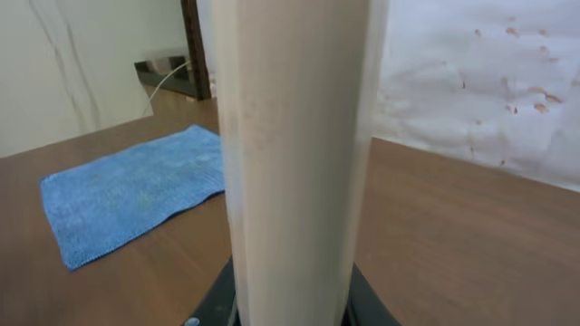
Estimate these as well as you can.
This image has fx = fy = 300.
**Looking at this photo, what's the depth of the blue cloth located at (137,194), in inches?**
Looks like 17.7in.

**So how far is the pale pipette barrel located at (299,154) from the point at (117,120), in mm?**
Straight line: 1742mm.

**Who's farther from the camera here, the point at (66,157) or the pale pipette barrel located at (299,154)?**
The farther one is the point at (66,157).

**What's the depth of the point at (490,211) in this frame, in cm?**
Looks like 34.7cm.

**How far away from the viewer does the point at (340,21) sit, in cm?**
About 4.8cm from the camera.

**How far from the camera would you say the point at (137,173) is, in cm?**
It's roughly 51.1cm from the lens.

